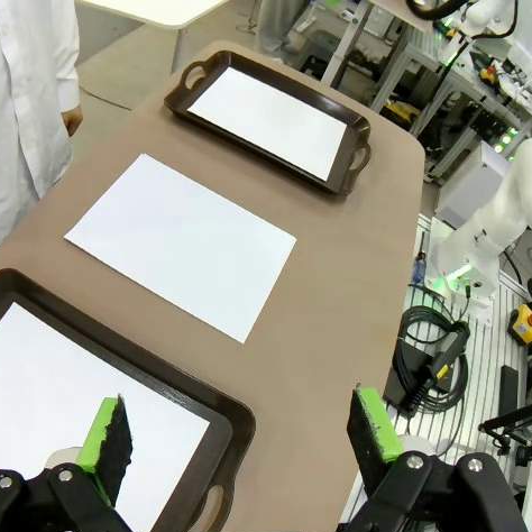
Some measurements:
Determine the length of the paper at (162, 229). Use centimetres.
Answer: around 29.5 centimeters
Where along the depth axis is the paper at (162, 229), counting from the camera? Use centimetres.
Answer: around 60.5 centimeters
